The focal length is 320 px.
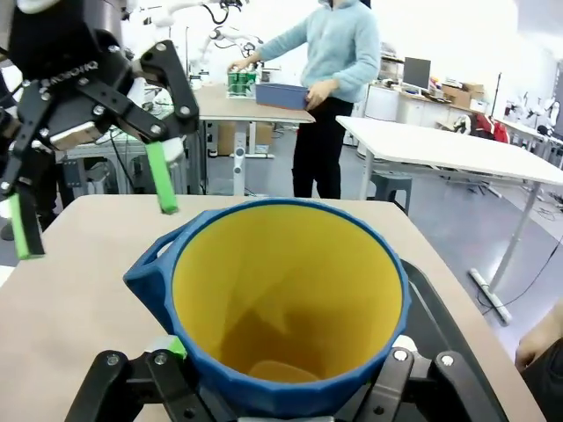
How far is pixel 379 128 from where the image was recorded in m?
1.20

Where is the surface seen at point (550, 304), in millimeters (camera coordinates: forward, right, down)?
(1548, 1830, 585)

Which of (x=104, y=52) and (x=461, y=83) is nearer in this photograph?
(x=104, y=52)

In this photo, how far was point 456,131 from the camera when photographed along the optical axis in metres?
3.09

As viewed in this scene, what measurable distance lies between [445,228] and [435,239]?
26.2 centimetres

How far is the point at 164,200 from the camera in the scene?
15.8cm

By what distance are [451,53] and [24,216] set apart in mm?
4799

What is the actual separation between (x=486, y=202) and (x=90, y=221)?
11.761 feet

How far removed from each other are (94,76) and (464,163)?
1.06m

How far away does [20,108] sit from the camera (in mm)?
139

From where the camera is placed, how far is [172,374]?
0.09m

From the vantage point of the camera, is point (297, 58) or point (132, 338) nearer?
point (132, 338)

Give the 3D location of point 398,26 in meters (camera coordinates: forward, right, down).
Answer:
(3.454, 1.525, -2.530)

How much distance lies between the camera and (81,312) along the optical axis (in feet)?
0.92

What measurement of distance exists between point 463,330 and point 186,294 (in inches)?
12.75

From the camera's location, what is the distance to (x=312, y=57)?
1.39m

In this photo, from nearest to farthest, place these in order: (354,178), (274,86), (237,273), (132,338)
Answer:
(237,273) < (132,338) < (274,86) < (354,178)

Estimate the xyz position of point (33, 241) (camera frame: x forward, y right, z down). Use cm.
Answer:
(14.6, -14.6, 1.3)

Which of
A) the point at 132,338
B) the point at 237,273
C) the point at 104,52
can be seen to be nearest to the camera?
the point at 237,273

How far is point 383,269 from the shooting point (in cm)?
10.8

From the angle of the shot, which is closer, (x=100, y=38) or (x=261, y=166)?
(x=100, y=38)

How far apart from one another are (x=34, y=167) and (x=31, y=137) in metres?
0.02

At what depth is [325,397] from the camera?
74mm
